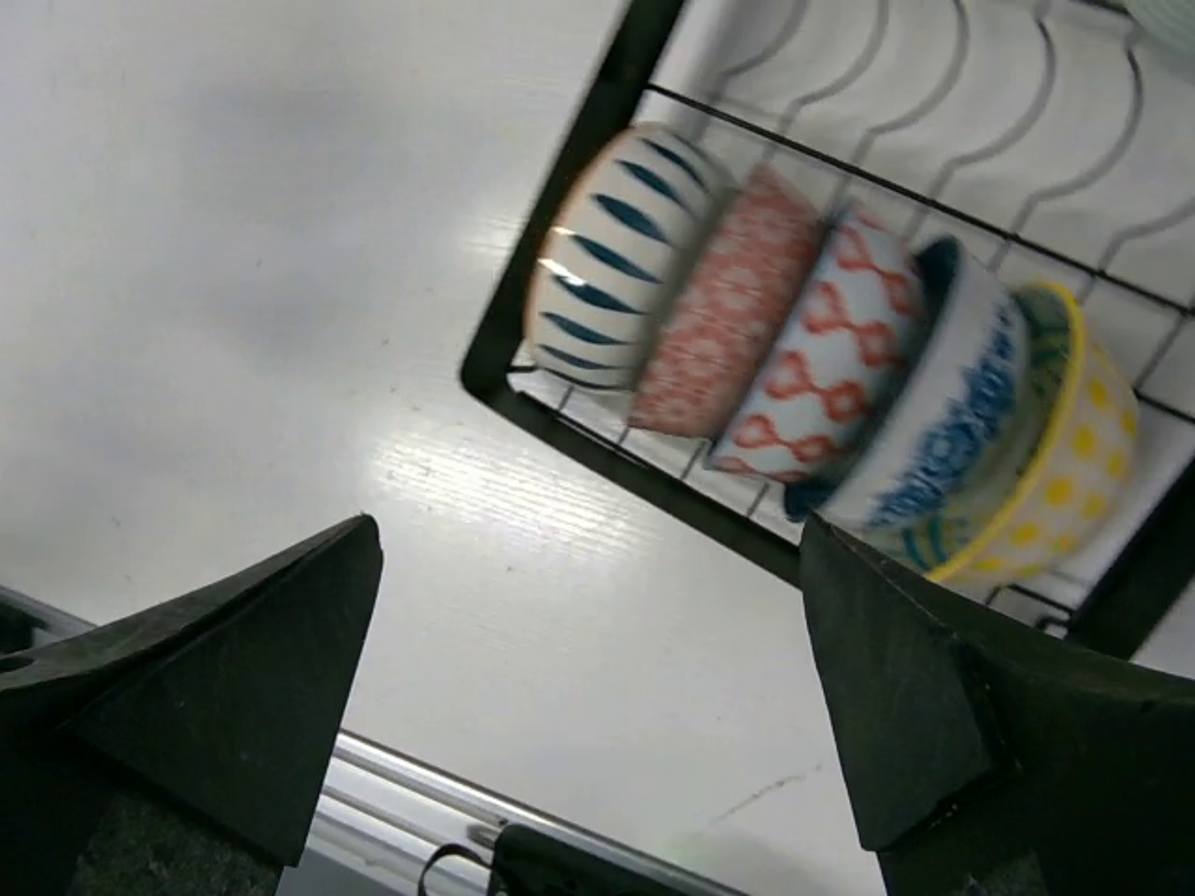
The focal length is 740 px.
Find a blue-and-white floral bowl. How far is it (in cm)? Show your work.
Location: (947, 424)
Endpoints: (894, 526), (991, 274)
Size in the image = √((991 - 894)² + (526 - 274)²) = 270 px
Actual size ≈ 8.8 cm
Distance from the camera = focal length · actual size / size in the image = 740 · 8.8 / 270 = 24.1 cm
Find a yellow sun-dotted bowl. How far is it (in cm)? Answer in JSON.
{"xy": [981, 542], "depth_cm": 22.2}
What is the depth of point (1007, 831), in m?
0.071
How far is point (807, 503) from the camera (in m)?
0.259
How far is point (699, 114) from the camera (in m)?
0.339
